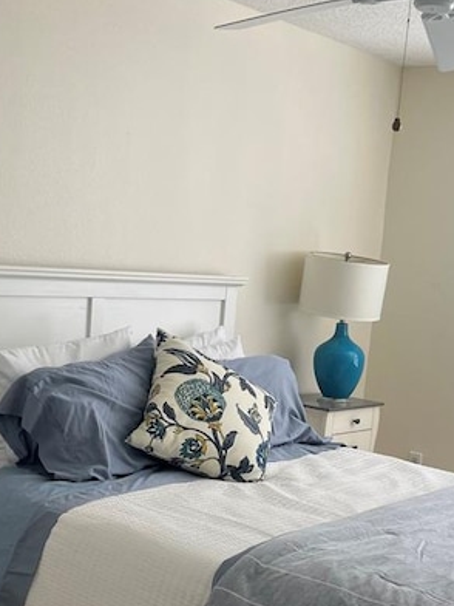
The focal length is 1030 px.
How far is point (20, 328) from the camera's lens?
333cm

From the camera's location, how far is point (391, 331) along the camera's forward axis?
16.6ft

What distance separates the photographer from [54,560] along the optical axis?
2530mm

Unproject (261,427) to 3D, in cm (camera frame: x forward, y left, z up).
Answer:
(320, -11, -39)

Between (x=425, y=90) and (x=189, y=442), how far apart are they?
8.47 ft

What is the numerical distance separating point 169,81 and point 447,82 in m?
1.62

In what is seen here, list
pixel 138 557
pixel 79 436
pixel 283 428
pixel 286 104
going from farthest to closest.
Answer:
pixel 286 104 > pixel 283 428 > pixel 79 436 > pixel 138 557

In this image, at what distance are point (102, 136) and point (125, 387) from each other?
95 centimetres

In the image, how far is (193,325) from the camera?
4.00m

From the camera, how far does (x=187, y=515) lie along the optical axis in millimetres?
2607

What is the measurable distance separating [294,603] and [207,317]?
2.07m

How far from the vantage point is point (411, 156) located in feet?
16.4

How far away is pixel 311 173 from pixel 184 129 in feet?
2.73

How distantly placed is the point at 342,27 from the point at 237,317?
4.04 ft

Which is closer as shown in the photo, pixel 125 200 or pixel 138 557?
pixel 138 557

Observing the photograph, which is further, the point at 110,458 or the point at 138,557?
the point at 110,458

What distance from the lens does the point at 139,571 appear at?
2.36 m

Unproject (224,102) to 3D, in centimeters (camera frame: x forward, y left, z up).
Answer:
(409, 1, 76)

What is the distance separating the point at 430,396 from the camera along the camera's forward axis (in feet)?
16.1

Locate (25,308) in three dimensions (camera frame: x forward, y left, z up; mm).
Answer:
(3346, 646, -21)

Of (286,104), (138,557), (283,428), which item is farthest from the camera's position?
(286,104)

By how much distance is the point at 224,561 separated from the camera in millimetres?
2277

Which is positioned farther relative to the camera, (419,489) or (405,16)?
(405,16)
